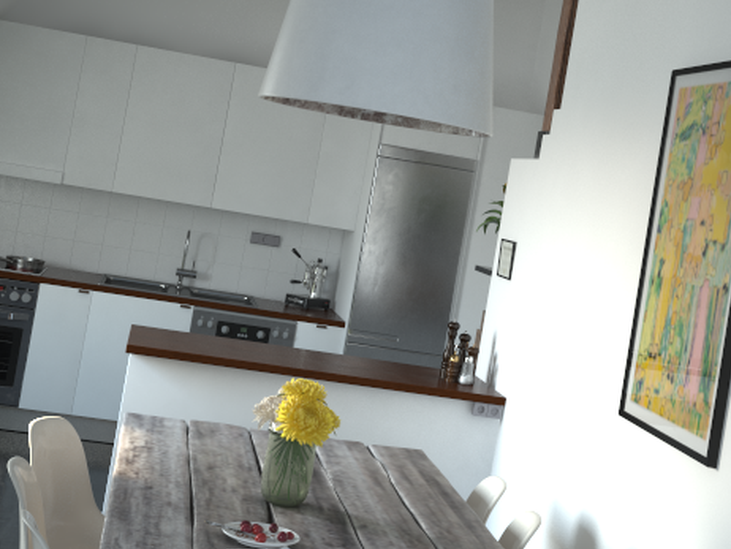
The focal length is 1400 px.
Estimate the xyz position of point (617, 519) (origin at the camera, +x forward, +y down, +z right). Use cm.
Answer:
(469, 81, 84)

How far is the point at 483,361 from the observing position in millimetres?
6842

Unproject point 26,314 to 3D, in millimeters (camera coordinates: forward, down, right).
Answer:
(8292, 221, -1958)

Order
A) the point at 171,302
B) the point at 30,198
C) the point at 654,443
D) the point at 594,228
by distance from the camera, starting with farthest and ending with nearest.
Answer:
the point at 30,198, the point at 171,302, the point at 594,228, the point at 654,443

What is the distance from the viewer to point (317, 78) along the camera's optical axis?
3.82m

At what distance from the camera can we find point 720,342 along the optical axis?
3.98 meters

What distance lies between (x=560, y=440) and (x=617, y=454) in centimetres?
66

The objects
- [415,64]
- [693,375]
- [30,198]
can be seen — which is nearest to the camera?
[415,64]

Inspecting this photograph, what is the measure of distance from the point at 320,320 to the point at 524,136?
1683 millimetres

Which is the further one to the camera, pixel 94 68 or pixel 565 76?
pixel 94 68

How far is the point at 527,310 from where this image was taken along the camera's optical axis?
6.18 m

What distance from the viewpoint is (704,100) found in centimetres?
434

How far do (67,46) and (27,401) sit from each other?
2104mm

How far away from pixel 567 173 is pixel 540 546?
1535mm

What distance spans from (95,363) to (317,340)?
1299 mm

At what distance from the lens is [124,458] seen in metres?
4.49

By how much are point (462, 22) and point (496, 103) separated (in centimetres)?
550

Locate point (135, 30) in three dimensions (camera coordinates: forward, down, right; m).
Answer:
(8.96, -1.56, -1.47)

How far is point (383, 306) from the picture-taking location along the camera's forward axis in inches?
336

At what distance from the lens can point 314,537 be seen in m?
3.90

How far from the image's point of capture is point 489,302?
6.89 meters

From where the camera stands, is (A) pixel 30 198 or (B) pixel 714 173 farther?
(A) pixel 30 198

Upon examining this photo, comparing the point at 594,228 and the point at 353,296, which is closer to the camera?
the point at 594,228
